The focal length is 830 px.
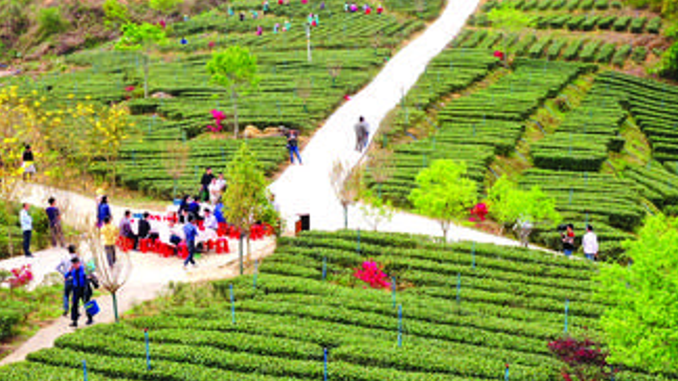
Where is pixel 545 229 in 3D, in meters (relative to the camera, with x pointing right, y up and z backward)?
(8.84, -1.68, -35.38)

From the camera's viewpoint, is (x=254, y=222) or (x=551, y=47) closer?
(x=254, y=222)

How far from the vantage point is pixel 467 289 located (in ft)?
89.5

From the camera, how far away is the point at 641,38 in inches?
2865

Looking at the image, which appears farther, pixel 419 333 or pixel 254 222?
pixel 254 222

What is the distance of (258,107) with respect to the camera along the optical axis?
2159 inches

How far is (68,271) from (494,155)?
27.9 m

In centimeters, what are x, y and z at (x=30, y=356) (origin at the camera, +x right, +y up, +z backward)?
(-764, -414, -2062)

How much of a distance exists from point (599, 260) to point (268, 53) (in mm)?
44143

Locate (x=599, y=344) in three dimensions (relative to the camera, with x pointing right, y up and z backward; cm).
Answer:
(662, -391, -2075)

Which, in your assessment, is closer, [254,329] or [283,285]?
[254,329]

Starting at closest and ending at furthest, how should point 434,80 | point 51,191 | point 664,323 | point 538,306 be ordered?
point 664,323 → point 538,306 → point 51,191 → point 434,80

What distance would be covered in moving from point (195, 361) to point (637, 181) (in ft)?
104

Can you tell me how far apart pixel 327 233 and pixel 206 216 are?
5591 millimetres

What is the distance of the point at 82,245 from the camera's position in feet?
109

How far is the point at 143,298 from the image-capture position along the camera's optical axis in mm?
27504

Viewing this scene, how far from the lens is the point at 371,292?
26615mm

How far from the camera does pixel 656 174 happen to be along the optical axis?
47440 millimetres

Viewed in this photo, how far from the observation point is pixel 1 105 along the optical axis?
137 feet

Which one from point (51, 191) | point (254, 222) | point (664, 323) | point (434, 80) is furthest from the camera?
point (434, 80)

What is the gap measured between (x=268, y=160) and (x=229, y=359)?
992 inches

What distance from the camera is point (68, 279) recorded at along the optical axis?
79.7 feet

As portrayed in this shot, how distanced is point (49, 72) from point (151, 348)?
6385 centimetres
